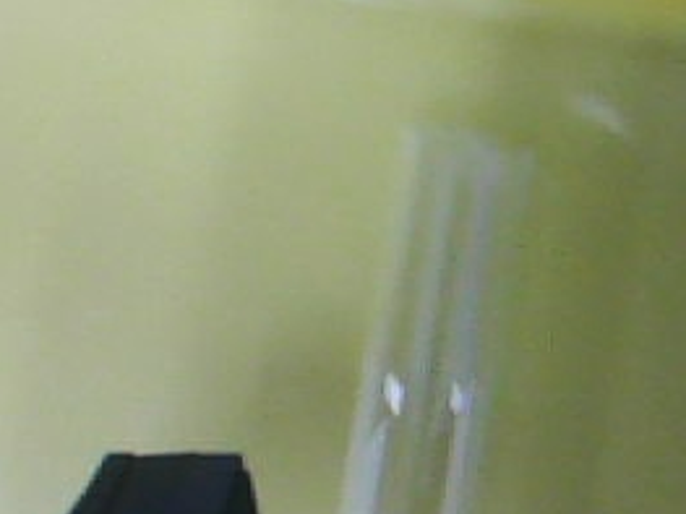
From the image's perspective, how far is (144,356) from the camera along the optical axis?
19.9cm

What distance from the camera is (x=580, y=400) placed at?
17.5 cm

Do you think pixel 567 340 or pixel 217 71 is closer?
pixel 567 340

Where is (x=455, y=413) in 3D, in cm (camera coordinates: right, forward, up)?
(1.6, 18.1, -2.2)

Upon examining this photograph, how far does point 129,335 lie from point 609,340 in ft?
0.24

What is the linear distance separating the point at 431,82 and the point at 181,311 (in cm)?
5.1

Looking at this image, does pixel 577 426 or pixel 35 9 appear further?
pixel 35 9

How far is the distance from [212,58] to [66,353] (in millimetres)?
50

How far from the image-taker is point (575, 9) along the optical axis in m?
0.17

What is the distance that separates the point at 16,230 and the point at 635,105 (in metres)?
0.10

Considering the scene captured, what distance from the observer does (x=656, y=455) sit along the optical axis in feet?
0.56

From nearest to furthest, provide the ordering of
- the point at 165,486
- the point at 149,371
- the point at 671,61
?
the point at 165,486
the point at 671,61
the point at 149,371

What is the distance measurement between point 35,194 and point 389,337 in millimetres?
63

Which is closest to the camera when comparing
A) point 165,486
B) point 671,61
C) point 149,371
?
point 165,486

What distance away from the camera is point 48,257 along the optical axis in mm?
207

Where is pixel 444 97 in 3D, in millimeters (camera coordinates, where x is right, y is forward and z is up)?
(15, 189, 24)

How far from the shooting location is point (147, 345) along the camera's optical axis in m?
0.20

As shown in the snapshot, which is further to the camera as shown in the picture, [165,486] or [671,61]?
[671,61]

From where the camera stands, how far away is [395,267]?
0.615ft

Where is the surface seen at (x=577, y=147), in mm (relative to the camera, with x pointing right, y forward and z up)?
(33, 181, 16)

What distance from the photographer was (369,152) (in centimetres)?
19.2

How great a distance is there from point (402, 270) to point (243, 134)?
0.03 meters

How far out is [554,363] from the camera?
0.18 metres
